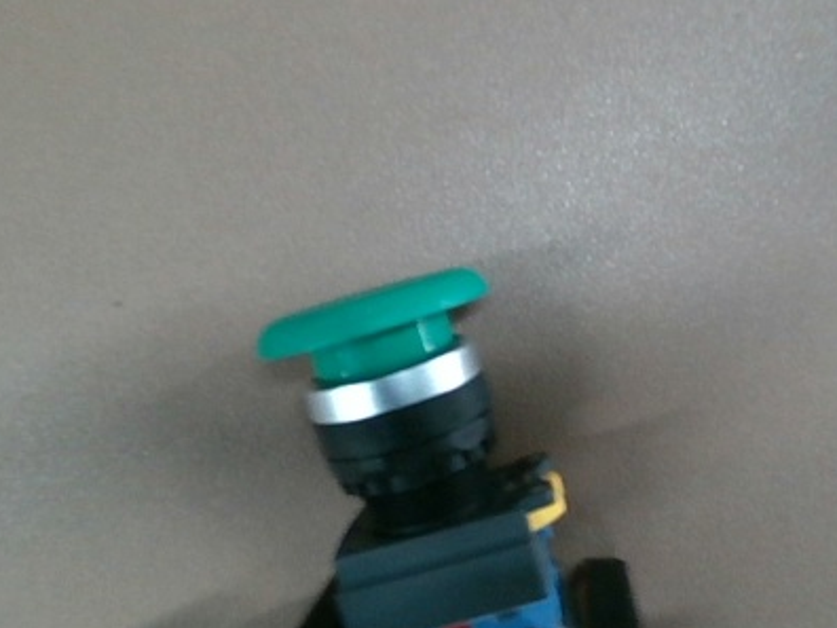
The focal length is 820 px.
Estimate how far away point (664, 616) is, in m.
0.151
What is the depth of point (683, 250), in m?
0.150
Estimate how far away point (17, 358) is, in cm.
14.7
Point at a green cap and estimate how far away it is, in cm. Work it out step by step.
Location: (362, 337)
Edge pixels: (365, 293), (389, 372)
Size in the image = √((389 − 365)² + (372 − 293)²) = 83 px
True size ≈ 1.3 cm
Depth = focal length × true size ÷ size in the image = 820 × 1.3 ÷ 83 = 12.8 cm
